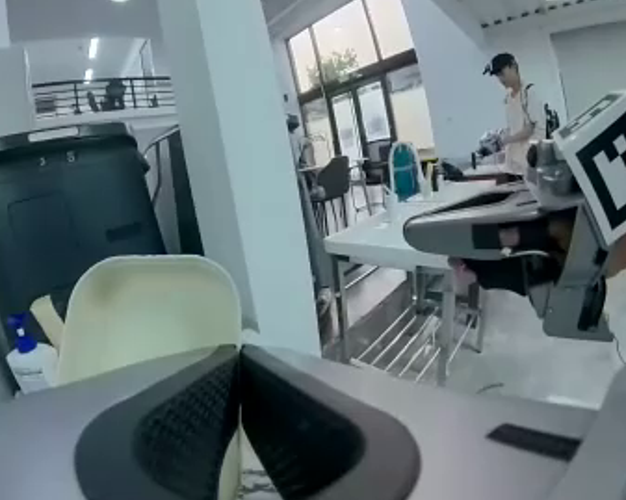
Query: Along the viewing direction, how far away is point [60, 49], in feet?
Result: The scene depth at point [60, 49] is 9.3 feet.
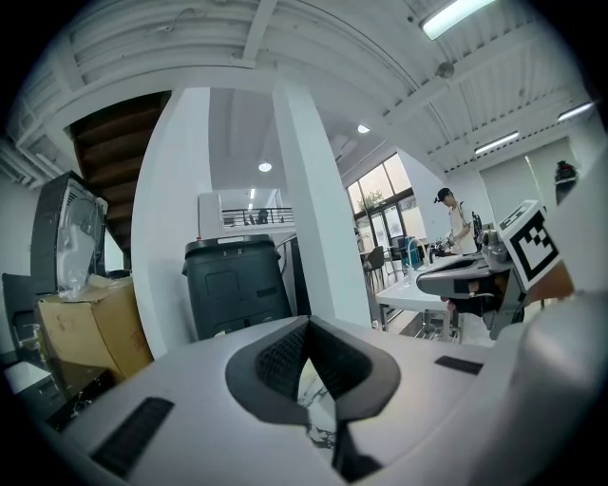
Query: Along the viewing direction, how far away is point [373, 210], in feet?
Result: The scene depth at point [373, 210] is 17.8 feet.
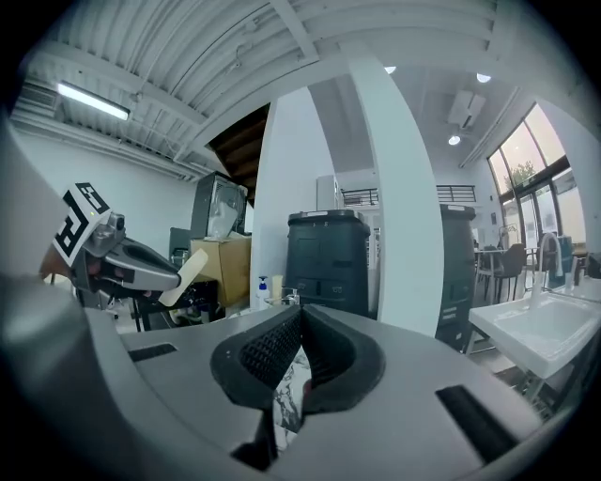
Query: Along the viewing direction, how far away is point [212, 236], in feet?
Result: The scene depth at point [212, 236] is 4.9 feet.
